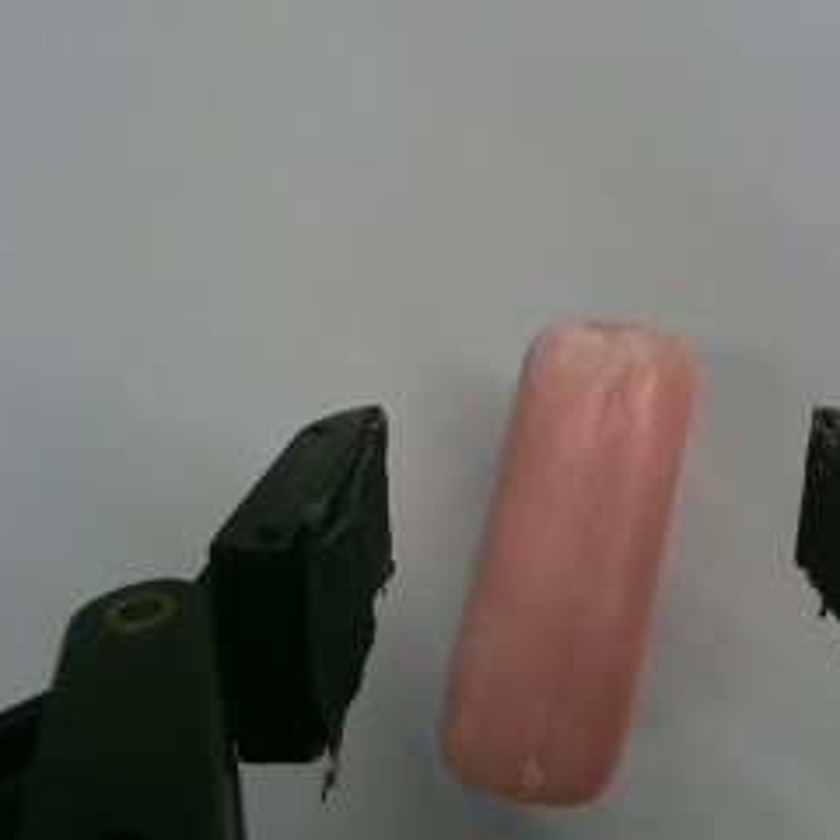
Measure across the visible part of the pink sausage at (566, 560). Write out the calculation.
Physical span ≈ 2.7 cm
Edges: (483, 543), (654, 579)
Apparent span = sqrt((654 - 483)^2 + (579 - 543)^2) = 175 px
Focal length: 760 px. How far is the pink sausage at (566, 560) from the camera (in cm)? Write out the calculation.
Depth = focal length * physical span / apparent span = 760 * 2.7 / 175 = 11.7 cm
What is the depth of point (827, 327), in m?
0.178
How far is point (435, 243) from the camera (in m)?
0.189
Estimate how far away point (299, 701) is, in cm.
7.0
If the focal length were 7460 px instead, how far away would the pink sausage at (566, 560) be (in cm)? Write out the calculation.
Depth = focal length * physical span / apparent span = 7460 * 2.7 / 175 = 115.1 cm
